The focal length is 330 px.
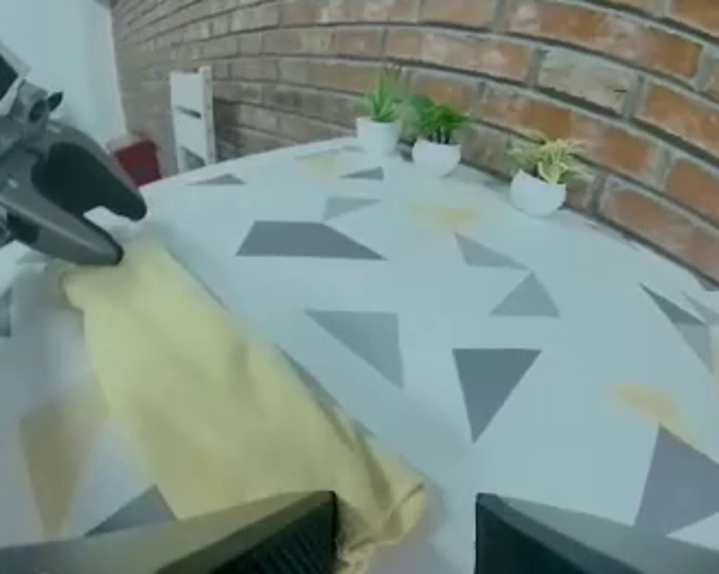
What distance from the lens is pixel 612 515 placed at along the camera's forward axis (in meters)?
0.096

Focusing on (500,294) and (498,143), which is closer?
(500,294)

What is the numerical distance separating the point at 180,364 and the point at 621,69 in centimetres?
47.2

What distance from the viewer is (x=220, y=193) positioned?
351 mm

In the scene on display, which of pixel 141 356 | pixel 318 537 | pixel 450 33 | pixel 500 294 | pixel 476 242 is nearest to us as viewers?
pixel 318 537

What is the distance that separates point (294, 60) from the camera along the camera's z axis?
622 mm

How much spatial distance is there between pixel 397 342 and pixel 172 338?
126mm

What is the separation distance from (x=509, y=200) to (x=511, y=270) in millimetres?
169

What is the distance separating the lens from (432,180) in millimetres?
405

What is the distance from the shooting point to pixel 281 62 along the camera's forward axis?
2.133 feet

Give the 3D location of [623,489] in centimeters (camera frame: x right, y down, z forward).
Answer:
(12.2, 9.2, 10.5)

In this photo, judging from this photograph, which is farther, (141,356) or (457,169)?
(457,169)

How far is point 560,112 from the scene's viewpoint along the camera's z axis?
33.3 centimetres

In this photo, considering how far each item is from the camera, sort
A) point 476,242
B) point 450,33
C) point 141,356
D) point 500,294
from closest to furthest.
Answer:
point 141,356
point 500,294
point 476,242
point 450,33

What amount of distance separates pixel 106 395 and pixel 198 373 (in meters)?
0.056

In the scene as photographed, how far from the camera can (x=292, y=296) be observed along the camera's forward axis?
214 mm

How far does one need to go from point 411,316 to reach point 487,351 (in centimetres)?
5.2

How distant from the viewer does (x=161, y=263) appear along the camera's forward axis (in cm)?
22.4

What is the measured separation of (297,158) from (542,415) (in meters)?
0.435

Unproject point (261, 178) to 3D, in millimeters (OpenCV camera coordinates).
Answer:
(-117, -130, 390)

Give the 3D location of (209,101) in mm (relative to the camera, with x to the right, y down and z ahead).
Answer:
(-397, -490, 804)

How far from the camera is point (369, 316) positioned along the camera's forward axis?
20.0cm

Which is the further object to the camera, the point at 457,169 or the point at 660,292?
the point at 457,169
